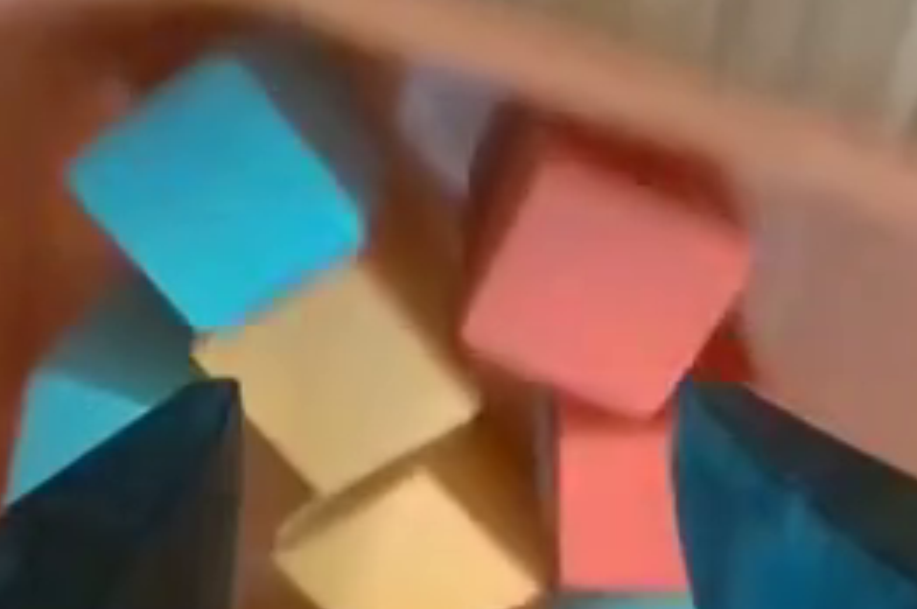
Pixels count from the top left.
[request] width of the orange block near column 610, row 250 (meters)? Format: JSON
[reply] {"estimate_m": 0.033}
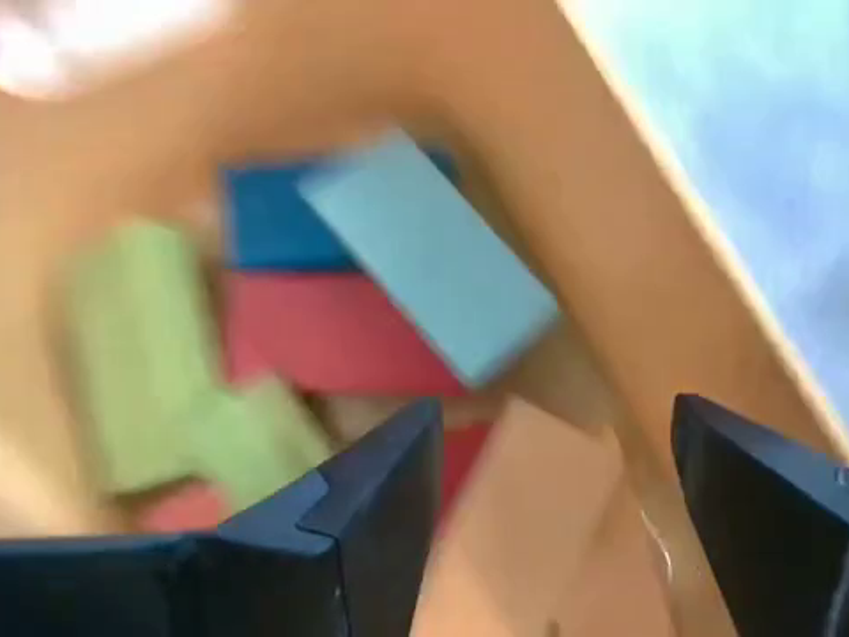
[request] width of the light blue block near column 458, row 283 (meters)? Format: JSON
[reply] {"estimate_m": 0.027}
